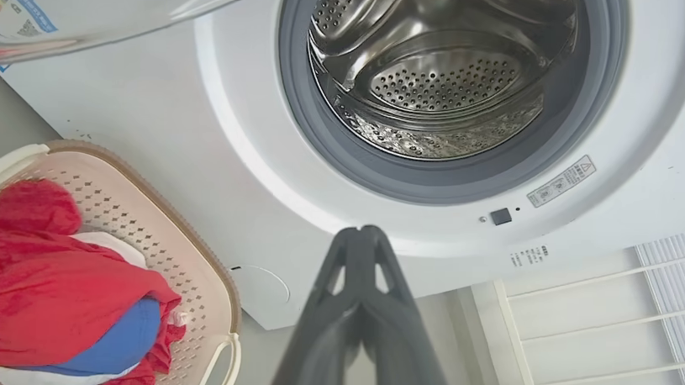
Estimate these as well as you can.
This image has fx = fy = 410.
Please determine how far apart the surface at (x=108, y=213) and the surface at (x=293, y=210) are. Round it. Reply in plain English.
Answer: Straight-line distance, the surface at (x=108, y=213) to the surface at (x=293, y=210): 22 centimetres.
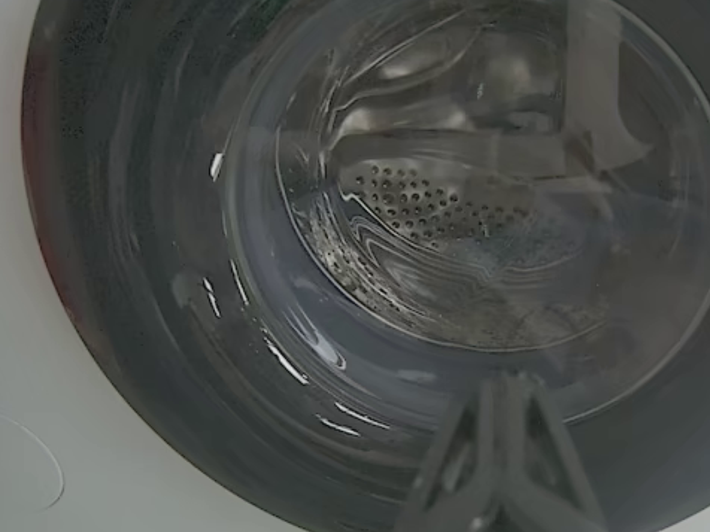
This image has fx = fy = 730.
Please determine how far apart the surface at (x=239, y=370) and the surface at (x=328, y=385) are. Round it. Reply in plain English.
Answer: Straight-line distance, the surface at (x=239, y=370) to the surface at (x=328, y=385): 6 centimetres.
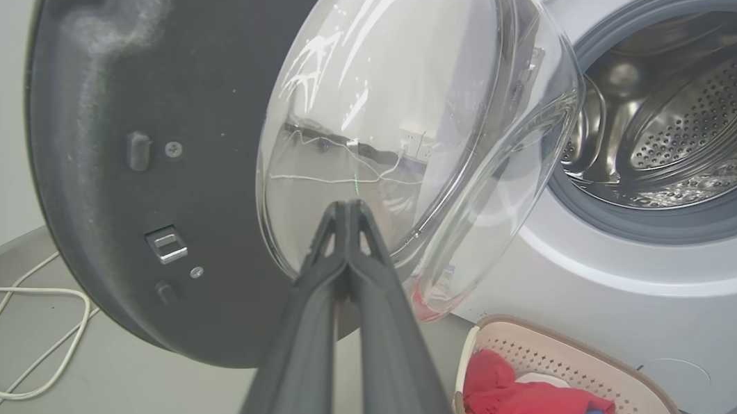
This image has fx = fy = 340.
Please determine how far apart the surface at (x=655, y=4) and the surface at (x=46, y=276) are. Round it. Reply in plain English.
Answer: Straight-line distance, the surface at (x=655, y=4) to the surface at (x=46, y=276): 113 centimetres.
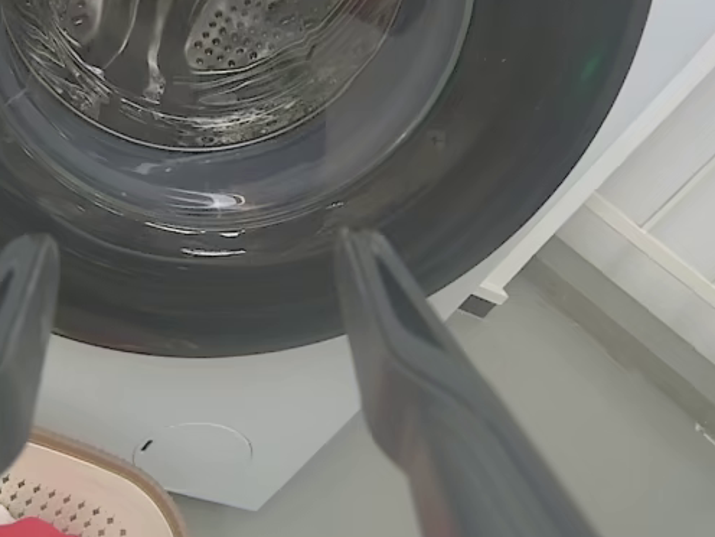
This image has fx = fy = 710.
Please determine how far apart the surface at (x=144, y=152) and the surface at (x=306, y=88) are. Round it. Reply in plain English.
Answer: Straight-line distance, the surface at (x=144, y=152) to the surface at (x=306, y=88): 13 centimetres.
